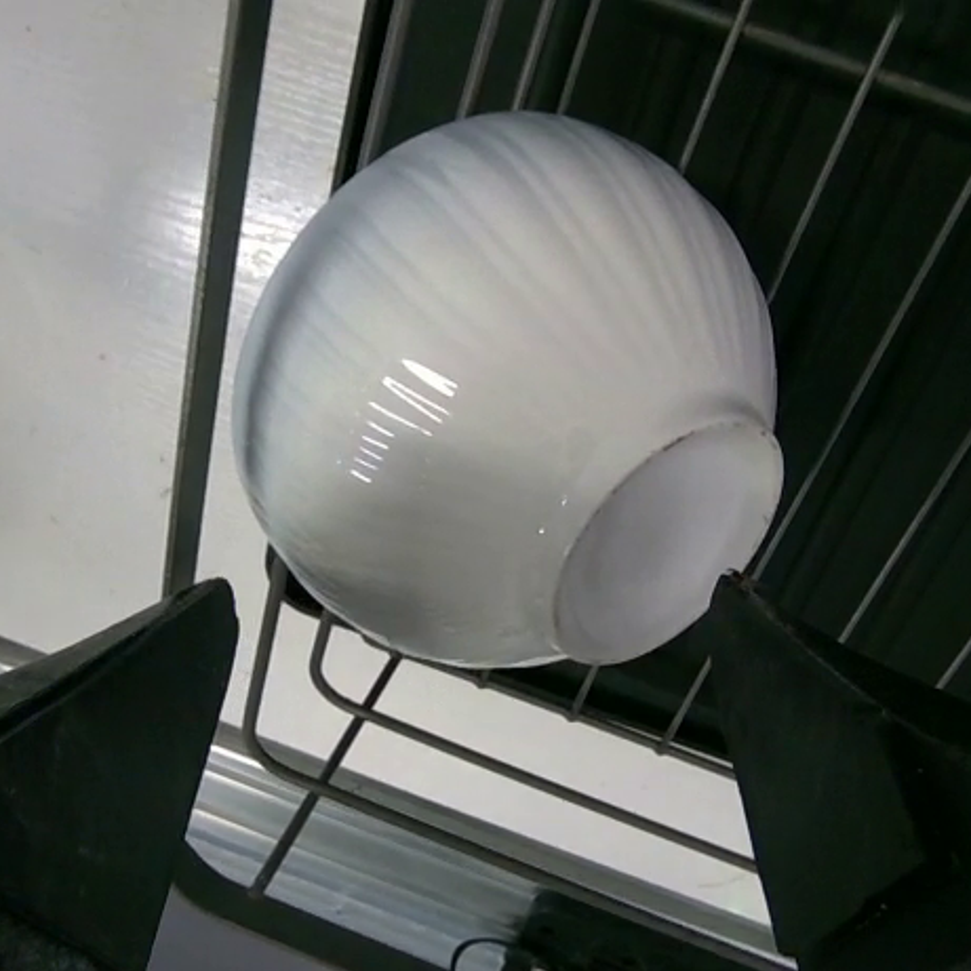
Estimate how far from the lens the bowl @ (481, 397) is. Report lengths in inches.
Approximately 5.1 in
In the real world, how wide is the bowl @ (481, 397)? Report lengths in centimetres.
Approximately 10.1 cm
